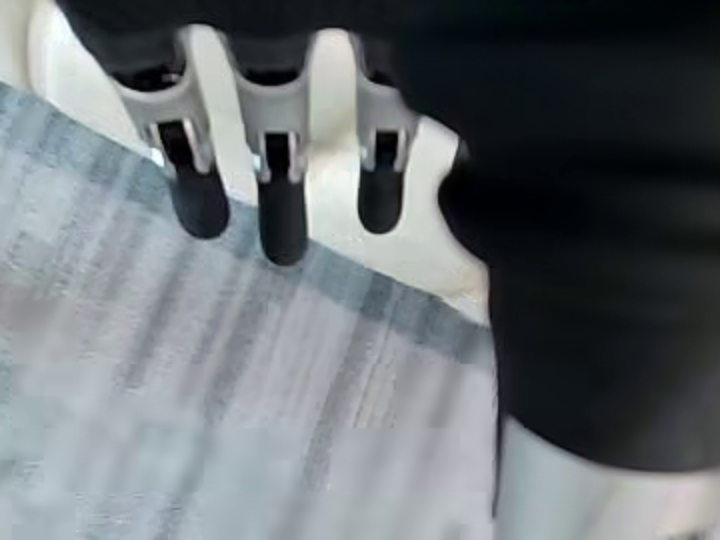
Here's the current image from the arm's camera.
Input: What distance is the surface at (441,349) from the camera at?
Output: 0.685 m
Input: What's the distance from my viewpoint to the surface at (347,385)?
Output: 0.633 m
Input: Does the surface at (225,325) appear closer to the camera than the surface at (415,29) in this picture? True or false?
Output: false
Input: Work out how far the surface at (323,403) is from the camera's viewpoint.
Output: 0.620 m
